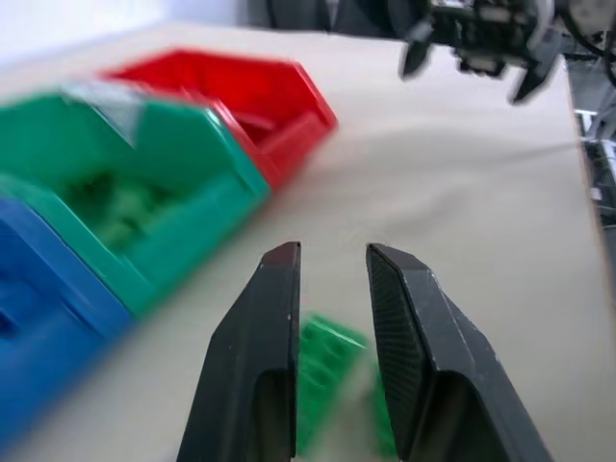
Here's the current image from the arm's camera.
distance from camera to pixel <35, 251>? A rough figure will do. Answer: 152 millimeters.
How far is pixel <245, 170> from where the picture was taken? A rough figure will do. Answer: 241 millimeters.
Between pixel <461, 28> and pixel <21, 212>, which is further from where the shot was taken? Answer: Pixel <461, 28>.
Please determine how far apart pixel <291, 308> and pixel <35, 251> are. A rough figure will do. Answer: 137 millimeters.
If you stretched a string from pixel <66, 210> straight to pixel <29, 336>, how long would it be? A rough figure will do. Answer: 53 millimeters.
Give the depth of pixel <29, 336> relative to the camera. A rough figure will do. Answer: 146 millimeters.
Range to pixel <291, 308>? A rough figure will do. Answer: 66 millimeters.
